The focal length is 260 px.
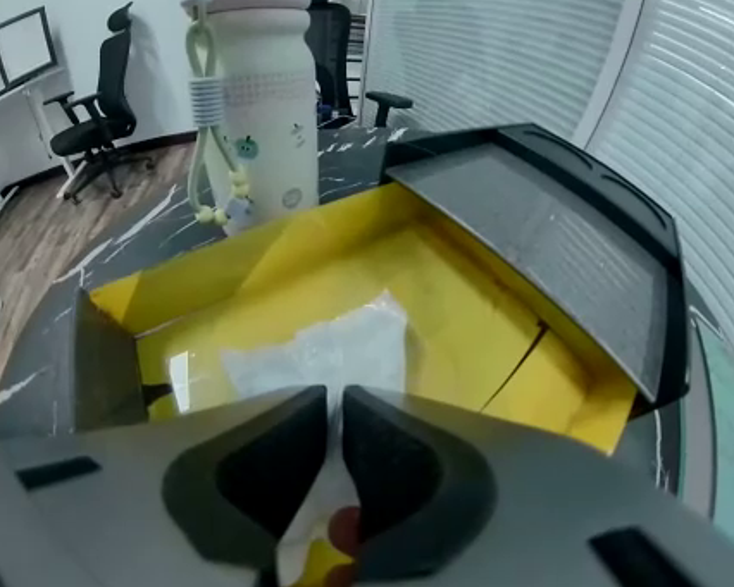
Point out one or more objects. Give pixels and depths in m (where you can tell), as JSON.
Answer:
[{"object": "open yellow box", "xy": [471, 293], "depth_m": 0.181}, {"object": "clear plastic bag", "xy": [321, 341]}]

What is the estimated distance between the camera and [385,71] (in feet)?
2.862

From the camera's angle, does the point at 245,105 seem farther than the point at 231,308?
No

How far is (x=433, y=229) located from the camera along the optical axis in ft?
0.702

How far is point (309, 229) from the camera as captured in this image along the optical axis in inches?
5.99

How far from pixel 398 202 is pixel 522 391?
150 mm

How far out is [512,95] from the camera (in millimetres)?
475

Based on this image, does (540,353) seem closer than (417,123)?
Yes

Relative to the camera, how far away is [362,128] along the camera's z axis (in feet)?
1.179

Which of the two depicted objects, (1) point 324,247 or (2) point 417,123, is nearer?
(1) point 324,247

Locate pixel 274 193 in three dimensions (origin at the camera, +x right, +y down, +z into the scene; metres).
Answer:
(-0.056, -0.061, 0.144)

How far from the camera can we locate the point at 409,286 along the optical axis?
0.584ft

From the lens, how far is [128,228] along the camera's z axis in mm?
175

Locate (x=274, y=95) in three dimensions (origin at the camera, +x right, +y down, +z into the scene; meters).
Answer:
(-0.045, -0.100, 0.102)

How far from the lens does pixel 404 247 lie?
19.8 cm

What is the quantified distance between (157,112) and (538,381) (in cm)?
257.7

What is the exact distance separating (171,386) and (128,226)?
6.79 inches

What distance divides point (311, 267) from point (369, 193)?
0.064 m
